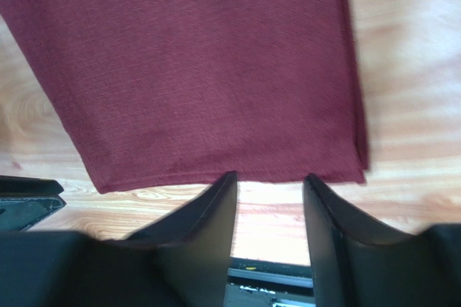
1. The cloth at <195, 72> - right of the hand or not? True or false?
false
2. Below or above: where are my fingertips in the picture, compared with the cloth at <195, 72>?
below
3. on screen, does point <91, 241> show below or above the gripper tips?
below
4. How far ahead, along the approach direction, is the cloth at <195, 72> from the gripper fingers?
9.2 cm
